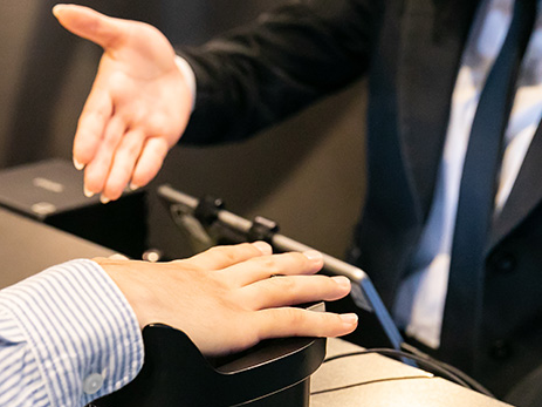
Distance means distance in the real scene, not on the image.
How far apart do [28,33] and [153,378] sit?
5.78 ft

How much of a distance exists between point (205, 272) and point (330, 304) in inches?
10.9

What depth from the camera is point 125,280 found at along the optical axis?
699 mm

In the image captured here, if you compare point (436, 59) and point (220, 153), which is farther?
point (220, 153)

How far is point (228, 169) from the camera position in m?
2.43

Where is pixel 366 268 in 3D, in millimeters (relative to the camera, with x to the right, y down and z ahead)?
(174, 117, 1659)

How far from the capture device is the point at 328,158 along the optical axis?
7.69 feet

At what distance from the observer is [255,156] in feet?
7.90

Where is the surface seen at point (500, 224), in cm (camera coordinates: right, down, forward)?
(36, 3, 143)

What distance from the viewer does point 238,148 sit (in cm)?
241

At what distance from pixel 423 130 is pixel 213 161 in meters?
0.98

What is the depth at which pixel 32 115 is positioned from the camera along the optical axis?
2.32 metres

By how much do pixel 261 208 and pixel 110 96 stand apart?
123cm

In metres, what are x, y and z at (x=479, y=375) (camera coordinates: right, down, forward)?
(0.35, 0.29, 1.52)

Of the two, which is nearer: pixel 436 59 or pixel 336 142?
pixel 436 59

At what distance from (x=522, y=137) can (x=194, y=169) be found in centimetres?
116

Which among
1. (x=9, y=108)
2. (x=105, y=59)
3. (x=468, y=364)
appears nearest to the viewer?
(x=105, y=59)

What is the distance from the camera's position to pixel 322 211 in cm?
238

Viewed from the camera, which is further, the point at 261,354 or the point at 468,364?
the point at 468,364

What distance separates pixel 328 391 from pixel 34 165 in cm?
97

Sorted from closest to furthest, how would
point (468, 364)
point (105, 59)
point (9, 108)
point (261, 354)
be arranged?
point (261, 354) < point (105, 59) < point (468, 364) < point (9, 108)

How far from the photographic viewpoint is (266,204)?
2.42 m

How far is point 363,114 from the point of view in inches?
90.2
